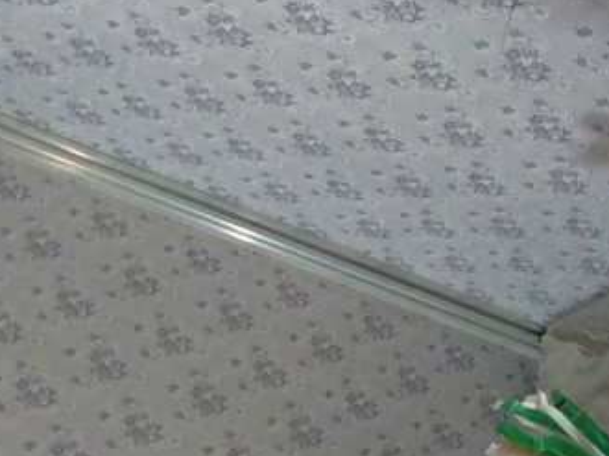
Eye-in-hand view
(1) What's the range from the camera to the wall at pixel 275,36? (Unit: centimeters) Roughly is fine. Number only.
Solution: 70
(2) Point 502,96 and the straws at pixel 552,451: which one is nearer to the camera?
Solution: straws at pixel 552,451
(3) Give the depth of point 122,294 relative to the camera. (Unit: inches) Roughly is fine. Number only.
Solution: 36
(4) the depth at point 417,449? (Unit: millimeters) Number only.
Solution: 943
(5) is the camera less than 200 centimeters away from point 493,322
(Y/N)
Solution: Y.
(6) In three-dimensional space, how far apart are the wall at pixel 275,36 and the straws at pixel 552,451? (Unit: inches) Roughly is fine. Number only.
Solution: 18
